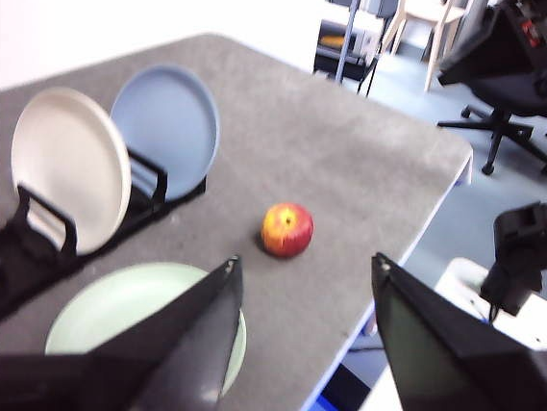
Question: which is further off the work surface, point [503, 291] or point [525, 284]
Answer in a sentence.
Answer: It's point [525, 284].

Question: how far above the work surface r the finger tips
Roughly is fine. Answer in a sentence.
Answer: The tips are 37 cm up.

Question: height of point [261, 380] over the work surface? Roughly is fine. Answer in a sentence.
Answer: It's 0 cm up.

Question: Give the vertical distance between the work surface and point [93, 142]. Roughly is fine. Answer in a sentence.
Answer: Its height is 14 cm.

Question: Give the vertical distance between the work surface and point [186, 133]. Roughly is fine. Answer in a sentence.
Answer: It's 11 cm up.

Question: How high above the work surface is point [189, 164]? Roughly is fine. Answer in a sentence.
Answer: Its height is 7 cm.

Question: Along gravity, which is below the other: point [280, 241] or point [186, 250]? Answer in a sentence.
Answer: Point [186, 250] is lower.

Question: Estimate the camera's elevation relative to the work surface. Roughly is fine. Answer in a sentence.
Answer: It's 47 cm up.

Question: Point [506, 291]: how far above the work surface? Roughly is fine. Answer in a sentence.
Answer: Its height is 4 cm.

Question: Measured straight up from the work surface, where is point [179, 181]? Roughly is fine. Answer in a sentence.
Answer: Its height is 5 cm.

